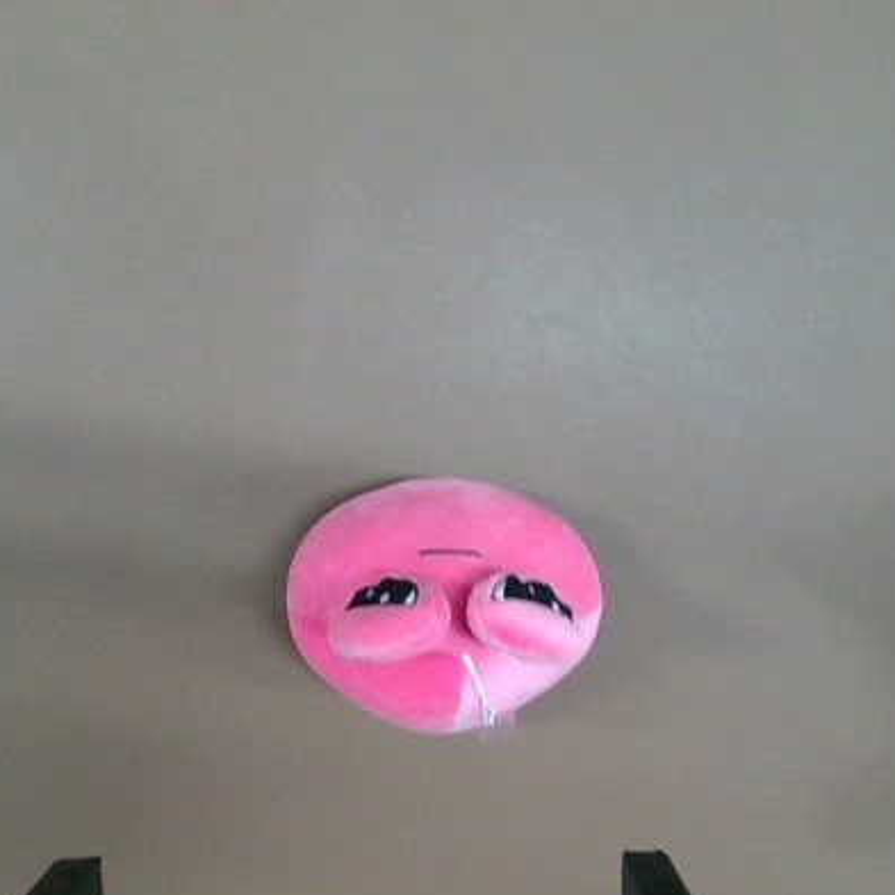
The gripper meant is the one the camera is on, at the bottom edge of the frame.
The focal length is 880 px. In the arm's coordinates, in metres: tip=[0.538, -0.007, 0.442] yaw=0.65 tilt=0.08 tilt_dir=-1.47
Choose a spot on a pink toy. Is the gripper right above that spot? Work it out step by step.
Pink toy: at (445, 597)
Where the gripper would land: (420, 553)
Error right in the image ≈ 0.014 m
Error up in the image ≈ -0.016 m
Image right, in the arm's axes = (cos(yaw), sin(yaw)) = (cos(0.65), sin(0.65)) = (0.796, 0.605)
Image up, in the arm's axes = (-sin(yaw), cos(yaw)) = (-0.605, 0.796)
Move = error right × image right + error up × image up = 0.014 × (0.796, 0.605) + (-0.016) × (-0.605, 0.796) = (0.021, -0.004) m
Target = tip + move = (0.538, -0.007) + (0.021, -0.004) = (0.559, -0.011) m
Length of the move = √(0.021² + (-0.004)²) = 0.021 m
Lined up (within 0.02 m)? 0.021 ≥ 0.02, so no
